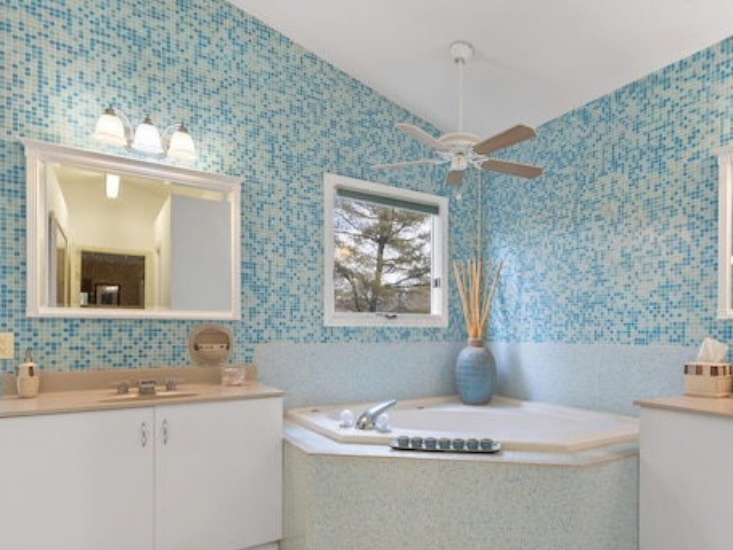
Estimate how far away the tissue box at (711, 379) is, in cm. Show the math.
Endpoints: (683, 379), (732, 379)
Real size: about 22.0 cm
Apparent size = 732 - 683 = 49 px
Focal length: about 480 px
Distance = focal length * real size / apparent size = 480 * 22.0 / 49 = 215.5 cm
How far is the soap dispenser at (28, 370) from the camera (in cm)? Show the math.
Endpoints: (28, 349), (28, 398)
Real size: about 20.7 cm
Apparent size = 398 - 349 = 49 px
Distance = focal length * real size / apparent size = 480 * 20.7 / 49 = 202.8 cm
